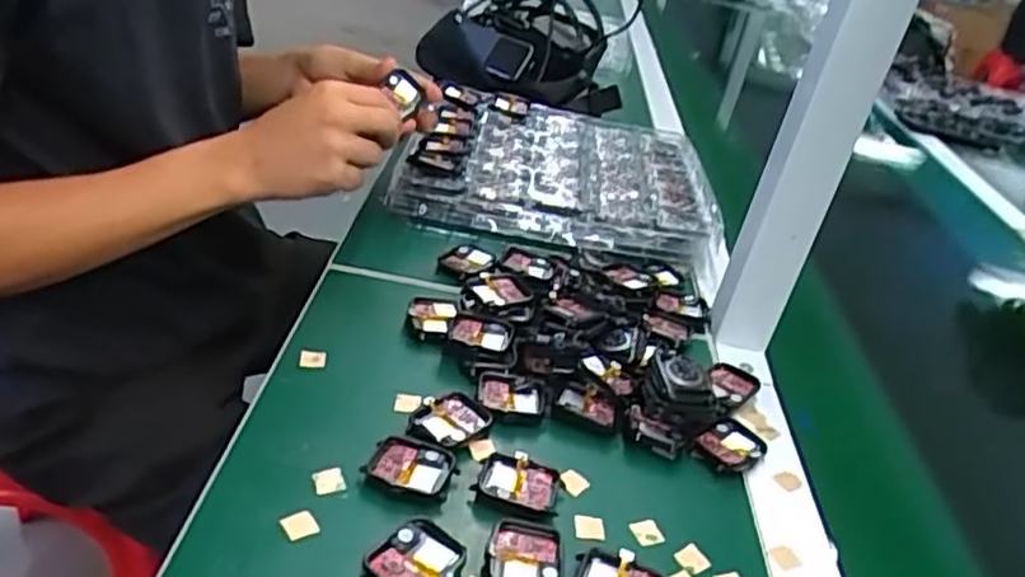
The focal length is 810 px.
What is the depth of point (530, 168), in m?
0.774
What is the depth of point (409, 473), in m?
0.441
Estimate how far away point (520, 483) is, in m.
0.443
